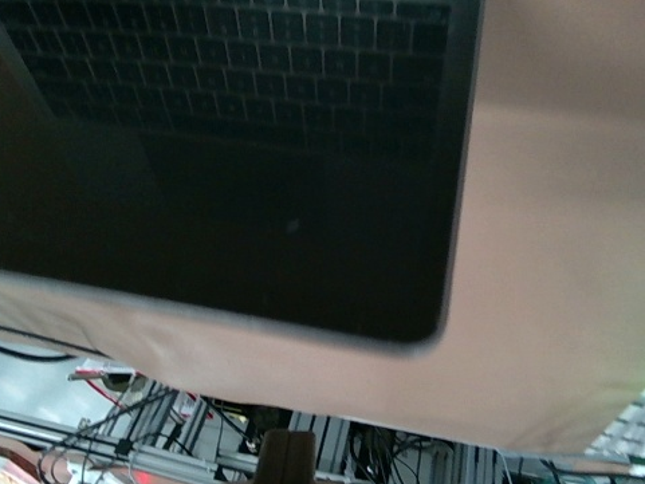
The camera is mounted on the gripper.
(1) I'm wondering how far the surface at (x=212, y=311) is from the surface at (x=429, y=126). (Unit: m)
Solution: Best guess: 0.093m.
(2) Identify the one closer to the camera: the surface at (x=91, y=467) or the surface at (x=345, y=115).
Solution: Closer: the surface at (x=345, y=115)
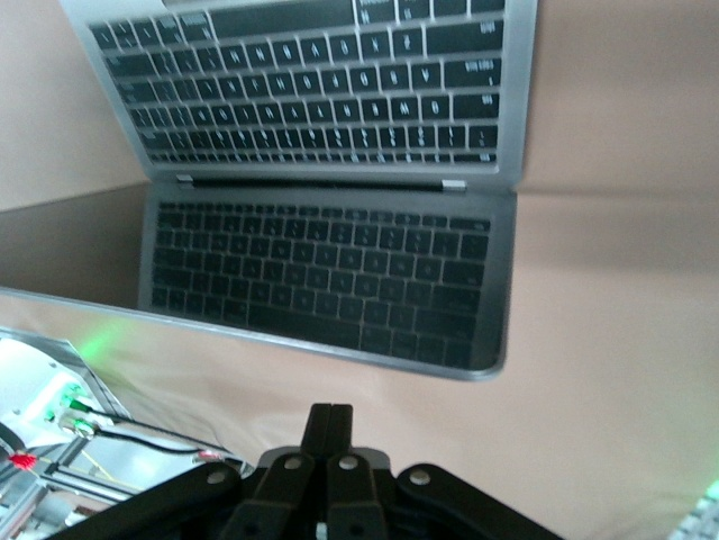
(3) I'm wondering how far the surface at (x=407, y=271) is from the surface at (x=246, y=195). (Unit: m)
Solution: Best guess: 0.156m.
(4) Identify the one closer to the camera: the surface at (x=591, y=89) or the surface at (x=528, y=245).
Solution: Closer: the surface at (x=591, y=89)
